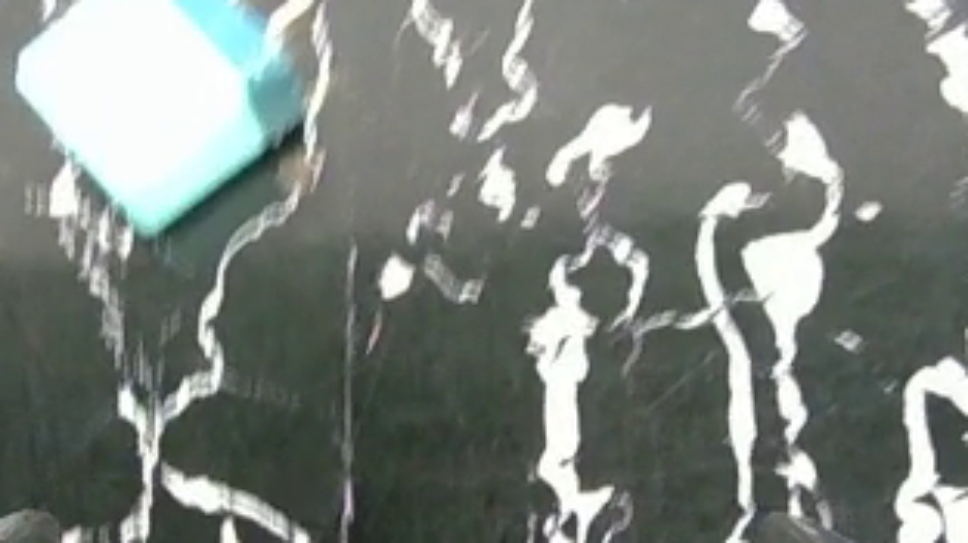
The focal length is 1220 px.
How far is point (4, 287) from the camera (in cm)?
26.1
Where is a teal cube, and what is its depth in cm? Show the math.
Position in the image: (165, 85)
Opposite edges: (73, 155), (253, 13)
Size in the image = √((253 - 73)² + (155 - 13)²) = 229 px
Physical size ≈ 4.6 cm
Distance from the camera = focal length · physical size / size in the image = 1220 · 4.6 / 229 = 24.5 cm
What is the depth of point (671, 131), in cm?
26.1
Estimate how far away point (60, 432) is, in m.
0.249
